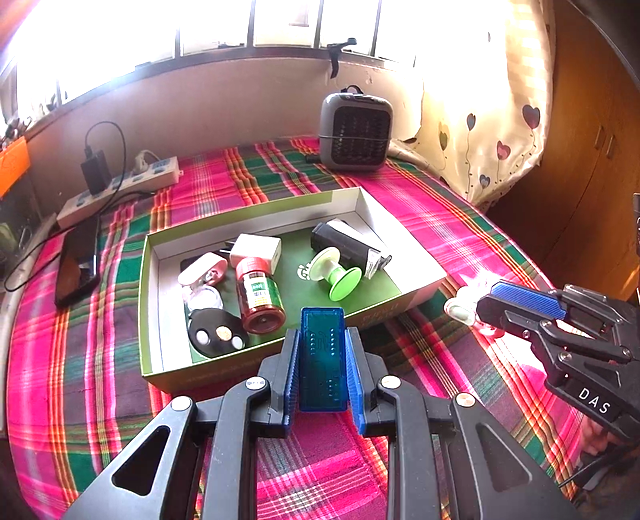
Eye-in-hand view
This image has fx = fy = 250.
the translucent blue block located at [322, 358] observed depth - 11.1 cm
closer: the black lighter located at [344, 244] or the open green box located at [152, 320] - The open green box
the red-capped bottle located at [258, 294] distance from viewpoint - 16.3 cm
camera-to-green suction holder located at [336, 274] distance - 19.0 cm
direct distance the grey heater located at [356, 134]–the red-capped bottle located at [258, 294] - 30.0 cm
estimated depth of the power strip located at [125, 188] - 28.6 cm
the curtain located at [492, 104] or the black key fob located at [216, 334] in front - The black key fob
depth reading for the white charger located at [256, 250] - 20.8 cm
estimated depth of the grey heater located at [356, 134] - 33.5 cm
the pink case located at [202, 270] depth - 18.4 cm
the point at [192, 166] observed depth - 37.8 cm
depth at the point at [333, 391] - 10.4 cm
